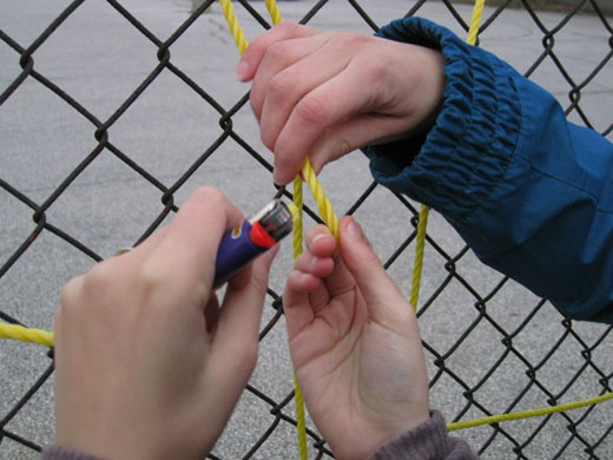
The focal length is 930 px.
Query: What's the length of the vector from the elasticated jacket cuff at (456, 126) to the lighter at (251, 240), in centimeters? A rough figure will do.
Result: I get 15 cm.
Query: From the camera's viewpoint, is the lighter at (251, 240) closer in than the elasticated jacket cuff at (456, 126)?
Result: yes
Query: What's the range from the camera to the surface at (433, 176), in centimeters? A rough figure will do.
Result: 53 cm or so.
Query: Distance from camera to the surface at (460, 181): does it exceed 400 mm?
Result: yes
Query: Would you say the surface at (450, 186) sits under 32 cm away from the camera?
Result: no
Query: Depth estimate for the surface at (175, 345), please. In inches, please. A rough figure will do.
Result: I'd say 17 in.
